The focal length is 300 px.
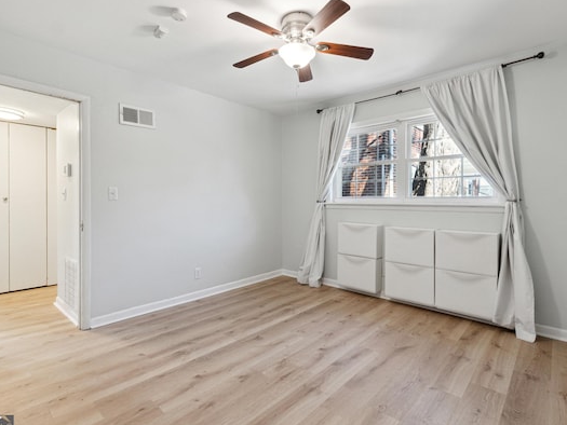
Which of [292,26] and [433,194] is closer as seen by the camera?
[292,26]

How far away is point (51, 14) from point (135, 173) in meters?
1.43

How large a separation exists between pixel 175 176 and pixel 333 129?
2.13m

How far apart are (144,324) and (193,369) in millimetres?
1089

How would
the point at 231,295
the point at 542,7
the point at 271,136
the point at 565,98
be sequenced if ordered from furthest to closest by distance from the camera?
the point at 271,136
the point at 231,295
the point at 565,98
the point at 542,7

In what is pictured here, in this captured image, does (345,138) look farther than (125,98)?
Yes

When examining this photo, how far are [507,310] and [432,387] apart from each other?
53.9 inches

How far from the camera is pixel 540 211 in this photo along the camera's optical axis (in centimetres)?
266

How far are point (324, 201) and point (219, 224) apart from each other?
1.48m

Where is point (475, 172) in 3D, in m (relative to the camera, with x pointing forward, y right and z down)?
(3.08, 1.99, -0.42)

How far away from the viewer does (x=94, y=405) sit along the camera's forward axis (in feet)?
5.93

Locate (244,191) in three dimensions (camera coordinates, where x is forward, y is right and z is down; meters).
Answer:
(4.32, -0.55, -0.30)

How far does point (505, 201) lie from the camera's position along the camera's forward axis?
2780 millimetres

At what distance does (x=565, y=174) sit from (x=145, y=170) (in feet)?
13.0

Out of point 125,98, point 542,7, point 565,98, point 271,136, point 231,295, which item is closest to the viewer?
point 542,7

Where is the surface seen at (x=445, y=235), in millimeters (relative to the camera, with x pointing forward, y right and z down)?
(3071, 1662, 236)

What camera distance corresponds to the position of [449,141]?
3263mm

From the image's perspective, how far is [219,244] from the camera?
4.02 m

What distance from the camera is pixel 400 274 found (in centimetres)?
341

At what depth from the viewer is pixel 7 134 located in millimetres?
4143

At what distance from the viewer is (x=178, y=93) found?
3513mm

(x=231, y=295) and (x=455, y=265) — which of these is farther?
(x=231, y=295)

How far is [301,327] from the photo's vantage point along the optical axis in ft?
9.46
